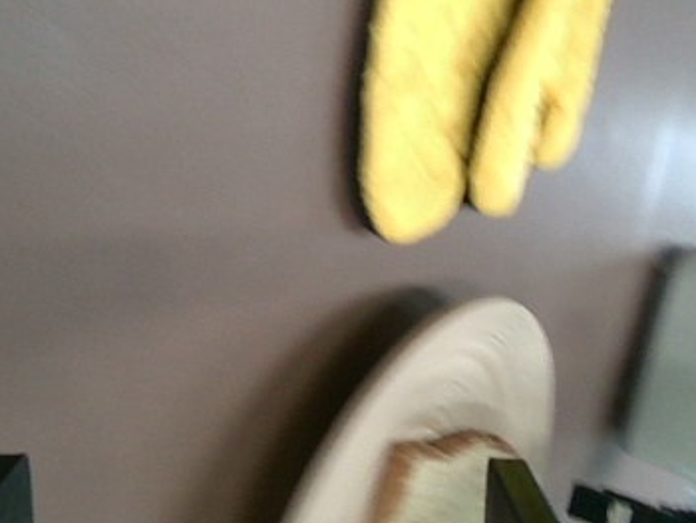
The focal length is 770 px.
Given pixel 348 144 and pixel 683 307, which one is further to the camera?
pixel 683 307

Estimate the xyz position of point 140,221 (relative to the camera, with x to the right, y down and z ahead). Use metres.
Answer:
(-0.075, -0.014, 0.275)

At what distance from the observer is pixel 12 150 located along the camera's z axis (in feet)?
0.744

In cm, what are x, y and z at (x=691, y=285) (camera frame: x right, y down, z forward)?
(36.8, 2.5, 85.0)

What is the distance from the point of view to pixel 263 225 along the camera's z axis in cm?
32.9

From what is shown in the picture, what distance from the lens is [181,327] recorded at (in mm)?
307

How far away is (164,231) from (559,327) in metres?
0.466

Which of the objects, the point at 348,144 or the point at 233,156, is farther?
the point at 348,144

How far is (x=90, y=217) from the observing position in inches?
10.10

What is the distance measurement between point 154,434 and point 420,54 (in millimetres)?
207

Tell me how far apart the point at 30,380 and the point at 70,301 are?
0.096 feet

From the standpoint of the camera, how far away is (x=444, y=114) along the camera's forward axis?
0.388 meters

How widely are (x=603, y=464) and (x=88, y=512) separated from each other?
2.488ft

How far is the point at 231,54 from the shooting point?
0.939 ft

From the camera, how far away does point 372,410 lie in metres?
0.375

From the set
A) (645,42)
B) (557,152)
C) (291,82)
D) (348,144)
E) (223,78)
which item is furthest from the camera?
(645,42)

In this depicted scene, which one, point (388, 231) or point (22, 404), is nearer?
point (22, 404)

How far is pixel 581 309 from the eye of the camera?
0.710m

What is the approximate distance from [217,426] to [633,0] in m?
0.482

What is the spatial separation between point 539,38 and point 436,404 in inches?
8.55

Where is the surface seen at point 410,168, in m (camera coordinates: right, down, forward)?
(0.030, -0.046, 0.374)

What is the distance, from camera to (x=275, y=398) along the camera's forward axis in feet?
1.215

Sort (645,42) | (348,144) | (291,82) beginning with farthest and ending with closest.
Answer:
(645,42)
(348,144)
(291,82)
